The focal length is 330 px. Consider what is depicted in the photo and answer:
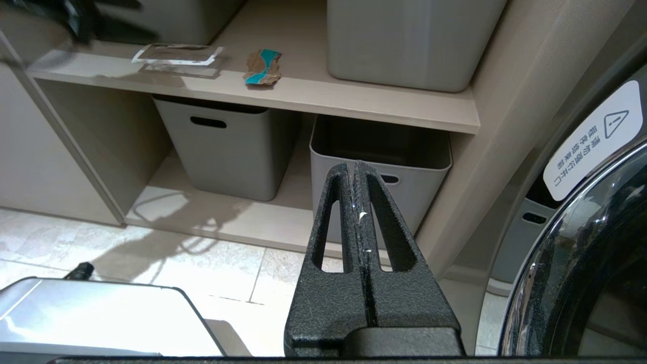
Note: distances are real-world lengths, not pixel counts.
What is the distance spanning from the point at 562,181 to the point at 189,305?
1.606ft

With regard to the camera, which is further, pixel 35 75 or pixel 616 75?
pixel 35 75

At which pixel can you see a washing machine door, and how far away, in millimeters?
[581, 253], 257 millimeters

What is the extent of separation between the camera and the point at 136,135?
2.682 feet

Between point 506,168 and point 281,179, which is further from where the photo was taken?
point 281,179

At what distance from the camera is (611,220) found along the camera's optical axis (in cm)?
23.4

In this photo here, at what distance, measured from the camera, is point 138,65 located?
0.548 metres

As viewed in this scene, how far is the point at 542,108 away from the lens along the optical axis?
391 millimetres

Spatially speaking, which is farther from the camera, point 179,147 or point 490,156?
point 179,147

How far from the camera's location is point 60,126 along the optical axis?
0.605 m

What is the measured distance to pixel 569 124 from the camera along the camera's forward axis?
10.78 inches

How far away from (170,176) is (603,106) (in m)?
0.931

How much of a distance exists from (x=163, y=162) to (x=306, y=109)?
0.621m

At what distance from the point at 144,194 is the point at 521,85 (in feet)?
2.882

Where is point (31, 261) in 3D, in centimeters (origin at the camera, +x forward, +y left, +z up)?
(78.0, 70.3, -18.4)

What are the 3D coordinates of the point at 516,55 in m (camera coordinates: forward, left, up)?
(0.399, -0.232, 0.156)

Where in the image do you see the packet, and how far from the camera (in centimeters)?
[263,68], 55.5 centimeters

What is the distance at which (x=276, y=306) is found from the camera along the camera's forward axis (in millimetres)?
748

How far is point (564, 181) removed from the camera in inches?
10.45
